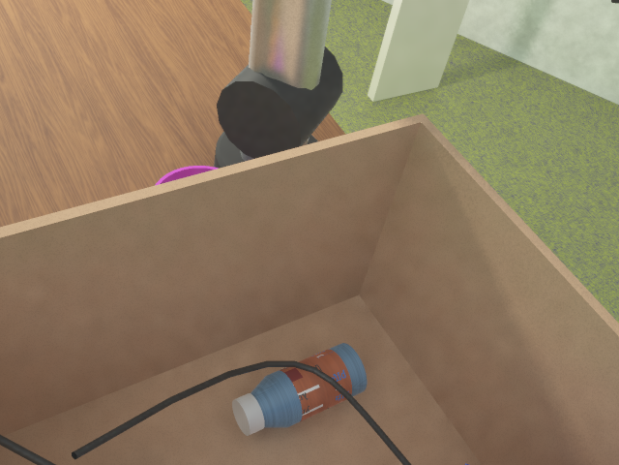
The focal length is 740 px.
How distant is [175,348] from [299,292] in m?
0.116

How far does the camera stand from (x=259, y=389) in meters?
0.586

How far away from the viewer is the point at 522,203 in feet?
6.985

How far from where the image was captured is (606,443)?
480 millimetres

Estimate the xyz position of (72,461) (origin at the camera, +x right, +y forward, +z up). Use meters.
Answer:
(-0.178, 0.561, -0.172)

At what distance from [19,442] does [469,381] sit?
1.150ft

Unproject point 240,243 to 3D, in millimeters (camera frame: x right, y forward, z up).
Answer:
(-51, 544, -8)

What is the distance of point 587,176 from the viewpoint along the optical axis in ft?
7.425

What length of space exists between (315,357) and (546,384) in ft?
0.614

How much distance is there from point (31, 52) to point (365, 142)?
51.8cm

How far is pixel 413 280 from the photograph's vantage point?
62.3 centimetres

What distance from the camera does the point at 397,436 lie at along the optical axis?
61.9 cm

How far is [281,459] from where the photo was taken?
589 millimetres

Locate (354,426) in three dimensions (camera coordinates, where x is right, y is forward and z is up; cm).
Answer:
(3.8, 61.8, -16.2)

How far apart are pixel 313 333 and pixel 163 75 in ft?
1.291

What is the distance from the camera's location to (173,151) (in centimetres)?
80.4

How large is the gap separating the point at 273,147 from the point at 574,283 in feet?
1.088

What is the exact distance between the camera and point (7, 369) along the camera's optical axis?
0.509 metres
